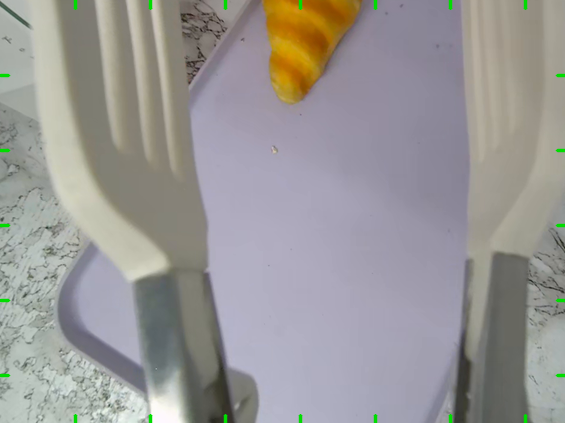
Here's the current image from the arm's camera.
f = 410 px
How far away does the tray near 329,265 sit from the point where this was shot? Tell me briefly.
Around 30.1 centimeters.
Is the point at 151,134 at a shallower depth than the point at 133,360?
Yes
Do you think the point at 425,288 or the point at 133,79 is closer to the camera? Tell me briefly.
The point at 133,79 is nearer the lens.
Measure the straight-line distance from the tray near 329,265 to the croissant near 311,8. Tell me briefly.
Approximately 17.7 centimeters.
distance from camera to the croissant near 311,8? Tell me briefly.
28.6 centimeters or so.
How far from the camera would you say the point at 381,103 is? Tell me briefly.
That's 31.1 centimeters.
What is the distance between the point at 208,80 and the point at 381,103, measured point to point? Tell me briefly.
Roughly 13.9 centimeters in a straight line.
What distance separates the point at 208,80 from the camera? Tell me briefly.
It's about 33.1 centimeters away.
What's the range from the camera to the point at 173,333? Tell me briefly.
The point at 173,333 sits about 7.3 centimeters away.
